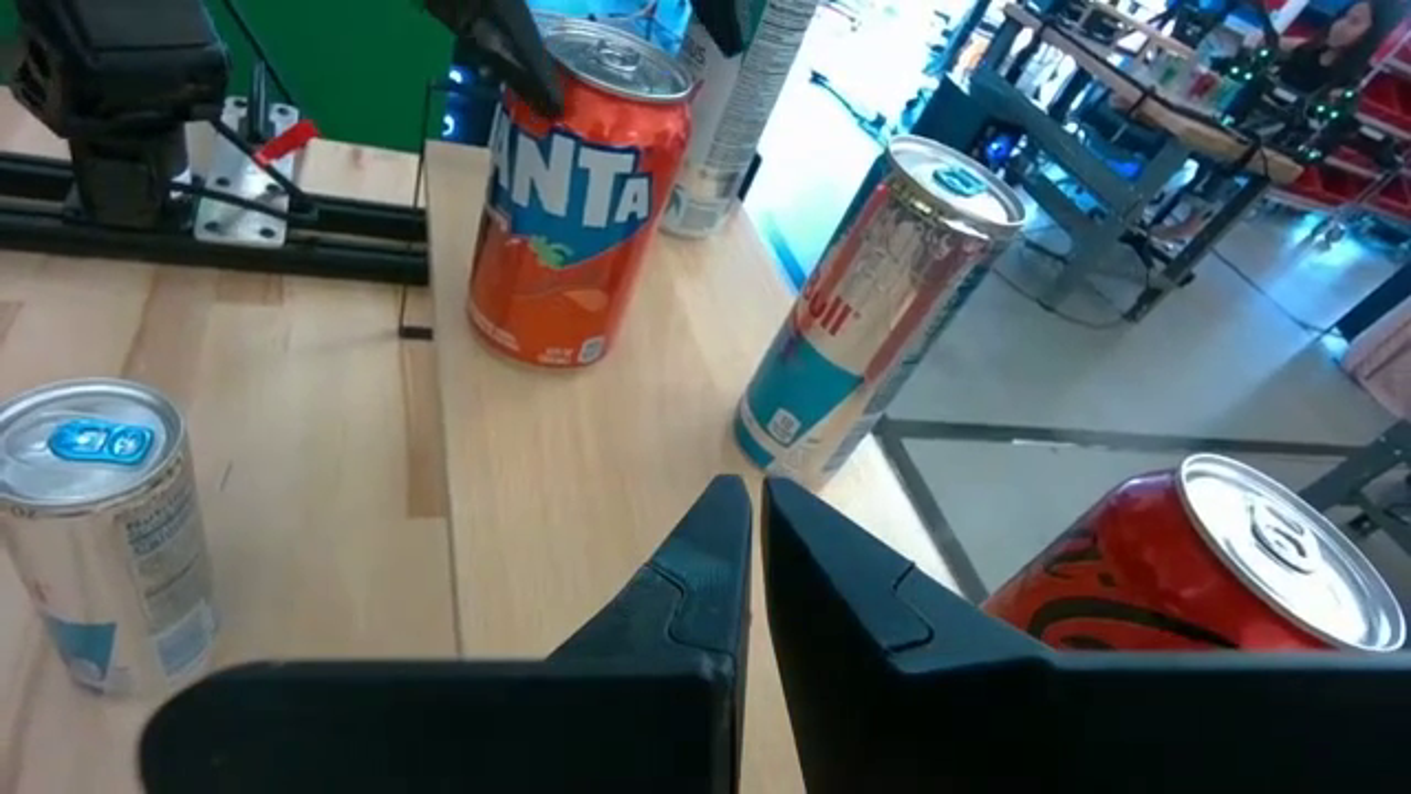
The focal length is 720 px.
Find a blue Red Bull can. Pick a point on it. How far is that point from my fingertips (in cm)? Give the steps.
Where the fingertips would meet: pixel (773, 513), depth ≈ 10.9 cm
Blue Red Bull can: pixel (905, 265), depth ≈ 22.9 cm
Ahead = object depth - fingertip depth = 22.9 - 10.9 = 12.0 cm
Right of the fingertips ≈ 5.4 cm
Down from the fingertips ≈ -5.8 cm
Distance = sqrt(ahead^2 + right^2 + down^2) = sqrt(12.0^2 + 5.4^2 + (-5.8)^2) = 14.4 cm
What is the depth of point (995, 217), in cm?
22.3
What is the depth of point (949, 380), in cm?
235.6
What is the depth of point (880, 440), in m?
1.991
